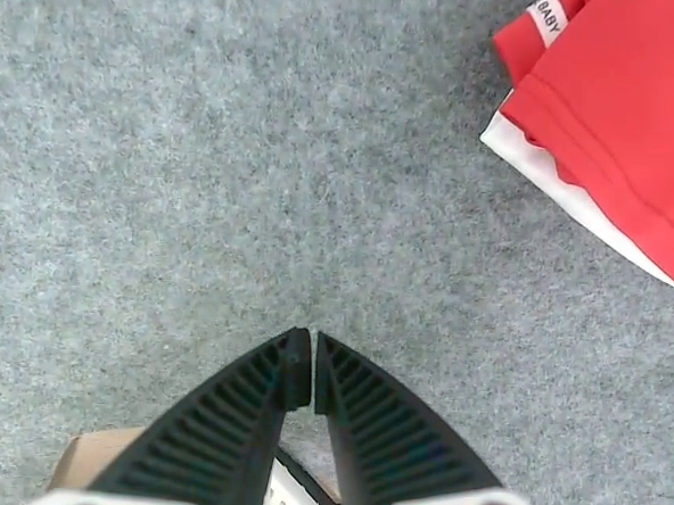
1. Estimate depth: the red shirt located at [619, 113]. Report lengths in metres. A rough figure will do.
Approx. 0.19 metres.
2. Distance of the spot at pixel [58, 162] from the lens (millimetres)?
Approx. 222 millimetres.
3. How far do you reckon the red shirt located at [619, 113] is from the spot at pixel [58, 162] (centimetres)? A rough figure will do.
Approx. 23 centimetres.
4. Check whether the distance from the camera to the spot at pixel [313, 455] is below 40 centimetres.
Yes.
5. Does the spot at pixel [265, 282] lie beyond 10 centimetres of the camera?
Yes.
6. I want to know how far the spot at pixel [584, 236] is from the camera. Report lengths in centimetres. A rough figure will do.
Approx. 24 centimetres.
